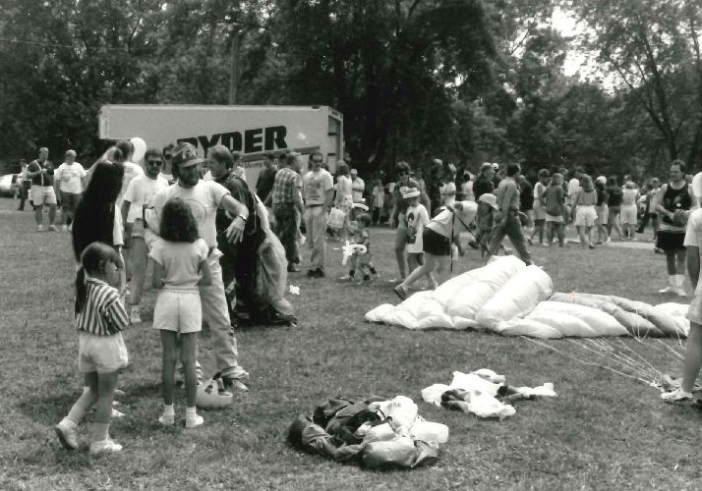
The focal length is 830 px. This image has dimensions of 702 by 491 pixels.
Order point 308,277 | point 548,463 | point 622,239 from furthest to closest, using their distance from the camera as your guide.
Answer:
point 622,239
point 308,277
point 548,463

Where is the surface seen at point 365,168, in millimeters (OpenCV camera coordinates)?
(533, -2888, 31047)

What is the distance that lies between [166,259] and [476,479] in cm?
243

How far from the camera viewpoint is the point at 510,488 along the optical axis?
4613 millimetres

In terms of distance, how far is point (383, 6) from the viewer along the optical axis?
93.1ft

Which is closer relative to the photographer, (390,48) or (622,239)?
(622,239)

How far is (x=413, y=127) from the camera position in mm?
30891

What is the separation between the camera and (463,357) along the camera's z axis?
7.69 meters

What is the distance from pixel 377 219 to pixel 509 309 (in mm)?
19364

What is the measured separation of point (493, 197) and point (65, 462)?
10.6 meters

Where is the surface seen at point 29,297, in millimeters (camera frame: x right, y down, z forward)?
(-4096, 657, 10555)

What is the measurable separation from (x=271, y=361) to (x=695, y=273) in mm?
3638

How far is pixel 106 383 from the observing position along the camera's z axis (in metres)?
5.03

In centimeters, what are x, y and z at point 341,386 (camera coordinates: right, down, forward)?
(-7, 113, 665)

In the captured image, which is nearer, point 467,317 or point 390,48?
point 467,317

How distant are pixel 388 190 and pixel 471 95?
6.73 m

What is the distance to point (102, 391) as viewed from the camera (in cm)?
504

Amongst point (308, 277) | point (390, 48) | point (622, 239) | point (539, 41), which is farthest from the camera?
point (539, 41)

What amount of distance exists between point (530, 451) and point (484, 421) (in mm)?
621

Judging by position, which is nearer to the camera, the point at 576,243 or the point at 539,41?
the point at 576,243

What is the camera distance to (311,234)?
1487 cm

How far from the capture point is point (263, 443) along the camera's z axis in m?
5.25

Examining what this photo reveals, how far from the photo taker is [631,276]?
563 inches
